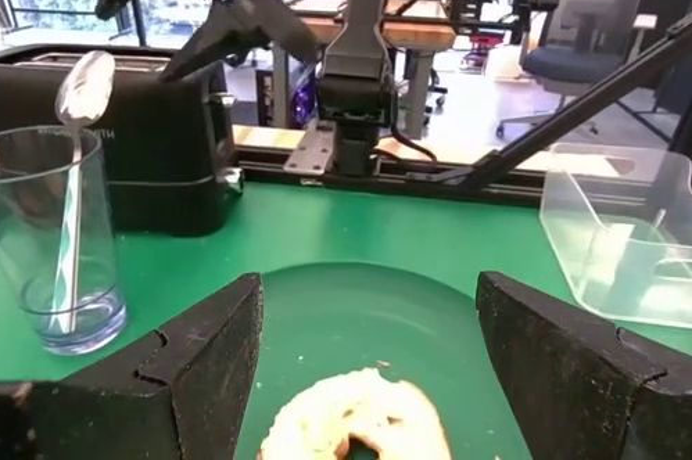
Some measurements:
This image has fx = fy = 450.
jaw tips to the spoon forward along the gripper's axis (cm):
22
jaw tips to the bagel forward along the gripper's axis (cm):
10
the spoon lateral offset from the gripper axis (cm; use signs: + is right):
-18
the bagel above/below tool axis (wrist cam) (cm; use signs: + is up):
-14
